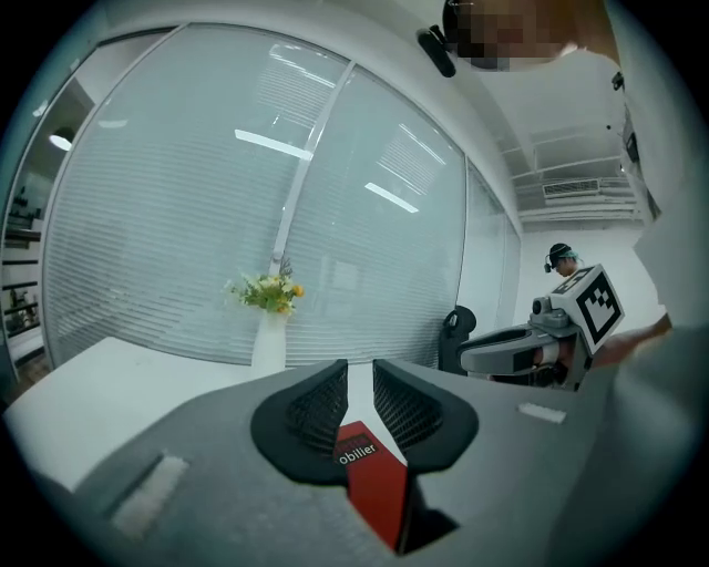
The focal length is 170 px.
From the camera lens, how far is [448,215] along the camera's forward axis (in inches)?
36.68

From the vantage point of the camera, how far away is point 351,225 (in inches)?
24.73

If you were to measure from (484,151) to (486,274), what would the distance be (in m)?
1.364

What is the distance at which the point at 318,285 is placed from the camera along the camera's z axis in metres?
0.588

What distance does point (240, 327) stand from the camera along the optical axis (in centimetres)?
46.3

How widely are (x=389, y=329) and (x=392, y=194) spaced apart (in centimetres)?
63.4

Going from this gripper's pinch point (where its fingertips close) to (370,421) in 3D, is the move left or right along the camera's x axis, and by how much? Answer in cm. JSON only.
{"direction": "right", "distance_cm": 2.9}

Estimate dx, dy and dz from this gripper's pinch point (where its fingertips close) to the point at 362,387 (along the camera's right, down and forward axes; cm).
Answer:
(1.5, 30.7, 40.6)

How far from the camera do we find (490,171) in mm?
1314

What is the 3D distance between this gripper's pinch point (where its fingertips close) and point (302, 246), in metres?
0.507

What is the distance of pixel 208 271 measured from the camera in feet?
1.337

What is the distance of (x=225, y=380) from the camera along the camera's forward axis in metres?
0.353

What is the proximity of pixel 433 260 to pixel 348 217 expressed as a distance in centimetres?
54.9

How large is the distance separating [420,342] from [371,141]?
1.077 metres

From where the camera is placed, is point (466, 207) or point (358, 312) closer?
point (358, 312)

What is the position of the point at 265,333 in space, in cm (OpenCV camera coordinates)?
(-21.8, 12.6, 36.4)

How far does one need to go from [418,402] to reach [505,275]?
2.371 meters

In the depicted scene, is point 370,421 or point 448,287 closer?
point 370,421

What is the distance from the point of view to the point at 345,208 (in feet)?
1.994

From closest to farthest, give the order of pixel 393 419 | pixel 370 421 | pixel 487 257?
1. pixel 393 419
2. pixel 370 421
3. pixel 487 257

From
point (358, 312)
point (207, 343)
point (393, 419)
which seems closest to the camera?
point (393, 419)

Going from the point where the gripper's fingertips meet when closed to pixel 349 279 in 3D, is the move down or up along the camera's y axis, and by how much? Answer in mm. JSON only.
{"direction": "up", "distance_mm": 62}

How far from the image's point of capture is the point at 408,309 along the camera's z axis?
2.684 ft

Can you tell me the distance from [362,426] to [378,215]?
71.9 cm

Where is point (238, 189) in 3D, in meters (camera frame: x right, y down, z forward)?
(-0.371, -0.291, 0.426)

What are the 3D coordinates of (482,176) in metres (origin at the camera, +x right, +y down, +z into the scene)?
(1.191, -0.995, 1.201)

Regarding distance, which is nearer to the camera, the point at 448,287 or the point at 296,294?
the point at 296,294
